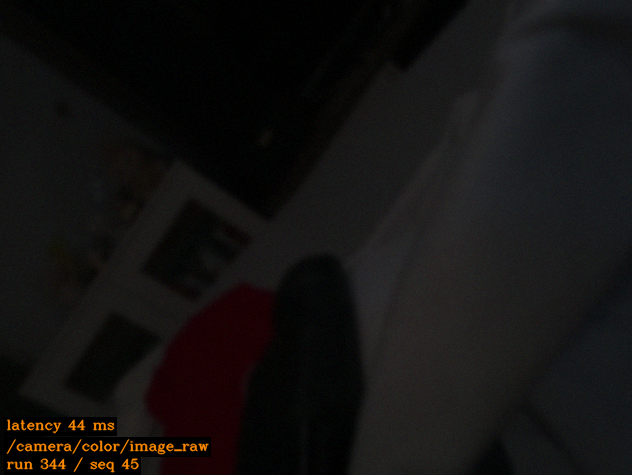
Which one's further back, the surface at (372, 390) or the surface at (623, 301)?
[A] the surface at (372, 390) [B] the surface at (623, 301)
[B]
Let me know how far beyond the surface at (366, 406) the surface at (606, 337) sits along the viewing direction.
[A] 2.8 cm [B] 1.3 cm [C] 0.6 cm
[A]
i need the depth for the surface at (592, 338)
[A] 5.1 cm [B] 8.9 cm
[B]
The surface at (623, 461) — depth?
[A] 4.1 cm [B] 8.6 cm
[B]
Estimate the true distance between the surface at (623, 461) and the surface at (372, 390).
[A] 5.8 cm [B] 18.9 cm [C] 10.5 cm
[A]
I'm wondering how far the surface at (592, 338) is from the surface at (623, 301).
0.9 cm
